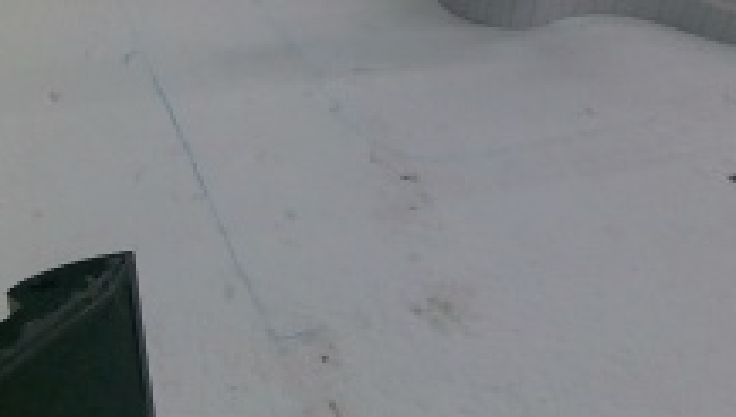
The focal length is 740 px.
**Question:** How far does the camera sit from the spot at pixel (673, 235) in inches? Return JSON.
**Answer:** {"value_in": 8.8}

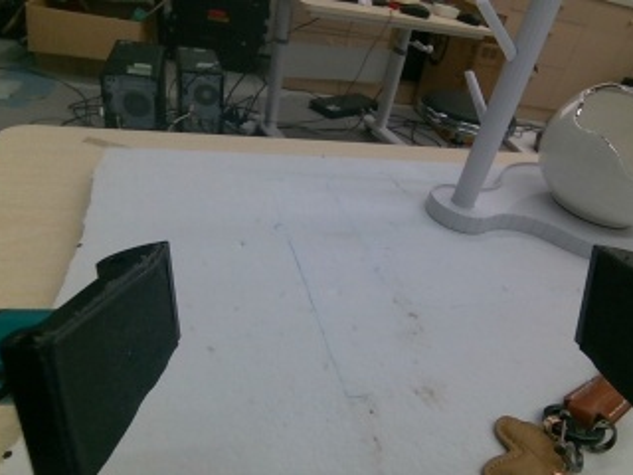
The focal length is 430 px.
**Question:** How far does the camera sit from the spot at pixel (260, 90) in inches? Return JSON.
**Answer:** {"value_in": 90.9}

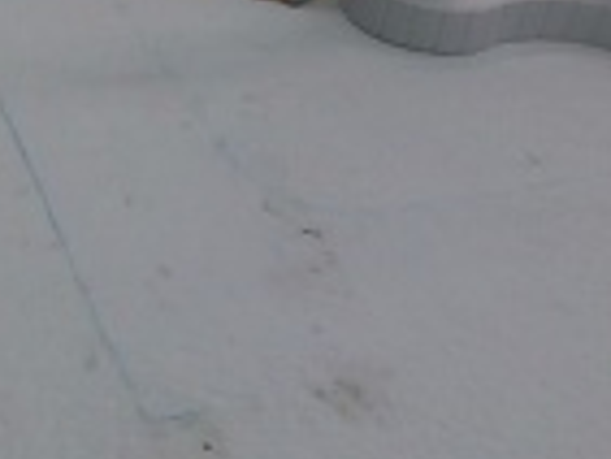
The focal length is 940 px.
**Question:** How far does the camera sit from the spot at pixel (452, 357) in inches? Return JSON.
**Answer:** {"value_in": 8.4}

